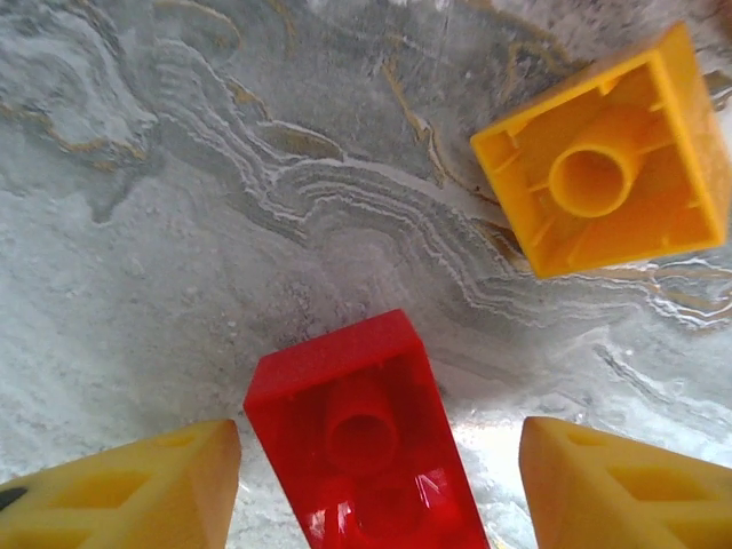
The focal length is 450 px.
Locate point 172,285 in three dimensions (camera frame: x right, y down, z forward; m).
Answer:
(-0.041, 0.002, 0.092)

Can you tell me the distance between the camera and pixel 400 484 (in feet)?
0.269

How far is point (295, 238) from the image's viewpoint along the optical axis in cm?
9.3

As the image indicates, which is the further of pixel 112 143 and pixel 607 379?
pixel 607 379

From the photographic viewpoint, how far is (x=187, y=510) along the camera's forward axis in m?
0.070

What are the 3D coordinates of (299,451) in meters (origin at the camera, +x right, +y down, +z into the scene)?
(-0.013, 0.031, 0.079)

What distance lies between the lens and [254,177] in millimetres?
89

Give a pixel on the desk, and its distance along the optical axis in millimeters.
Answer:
(173,229), 90 millimeters

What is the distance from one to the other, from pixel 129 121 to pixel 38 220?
0.027m

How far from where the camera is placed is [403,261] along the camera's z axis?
96mm

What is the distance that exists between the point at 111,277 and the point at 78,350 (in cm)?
1.8

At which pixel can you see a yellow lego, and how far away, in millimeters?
[601, 154], 78 millimeters

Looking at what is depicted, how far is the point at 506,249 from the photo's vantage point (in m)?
0.097

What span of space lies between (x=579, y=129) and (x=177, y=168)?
0.075m

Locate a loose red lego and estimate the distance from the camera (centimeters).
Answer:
(356, 439), 7.8 centimeters

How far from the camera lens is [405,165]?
92 mm

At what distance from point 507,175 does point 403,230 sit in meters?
0.023

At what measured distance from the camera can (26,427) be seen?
0.096 m

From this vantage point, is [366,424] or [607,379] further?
[607,379]
